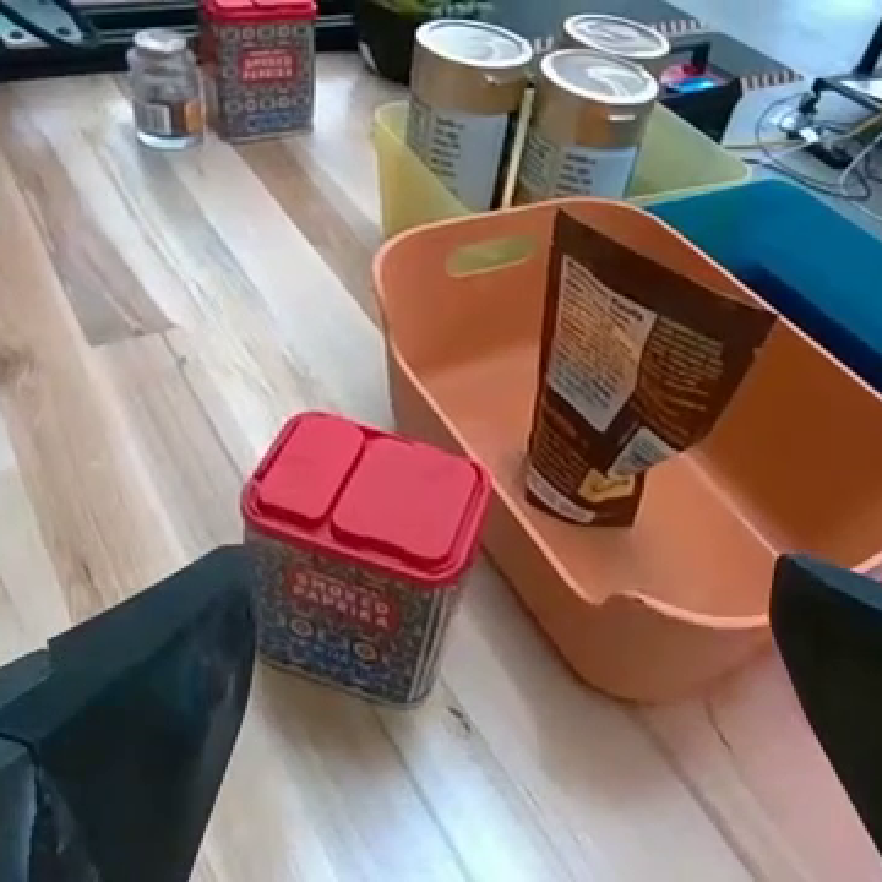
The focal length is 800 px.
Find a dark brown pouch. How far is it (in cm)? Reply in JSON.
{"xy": [623, 368], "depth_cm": 27.8}
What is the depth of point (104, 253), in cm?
40.7
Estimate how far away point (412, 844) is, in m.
0.23
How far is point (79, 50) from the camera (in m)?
0.53
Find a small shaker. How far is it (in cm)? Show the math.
Location: (162, 86)
Edges: (132, 91), (202, 84)
Size in pixels = sqrt((202 - 132)^2 + (91 - 84)^2) = 70 px
Physical size: about 4.1 cm
Distance = focal length * physical size / size in pixels = 800 * 4.1 / 70 = 46.9 cm
